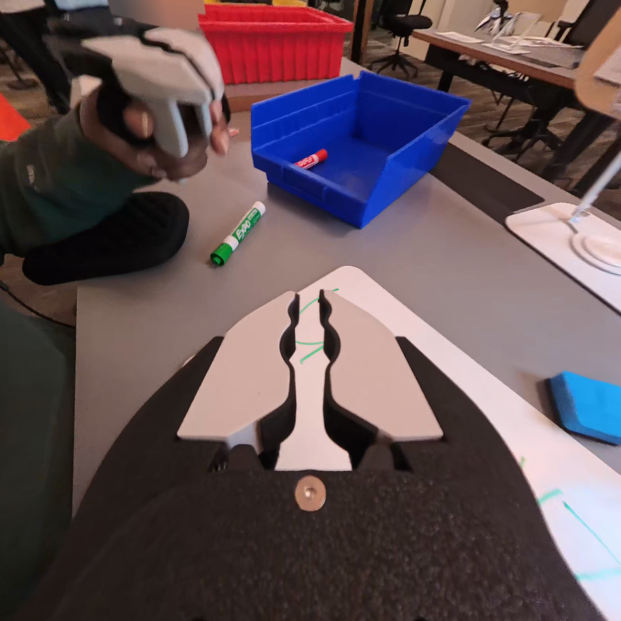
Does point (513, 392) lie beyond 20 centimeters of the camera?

Yep.

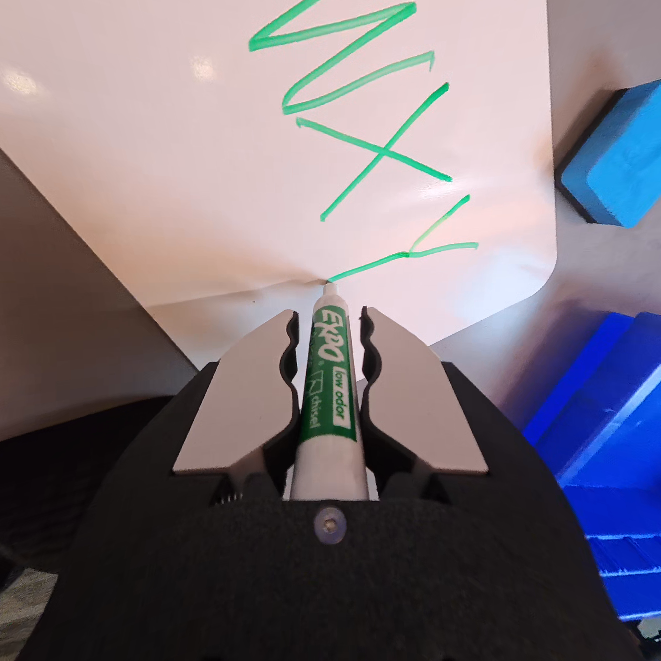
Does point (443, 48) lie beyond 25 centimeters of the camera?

Nope.

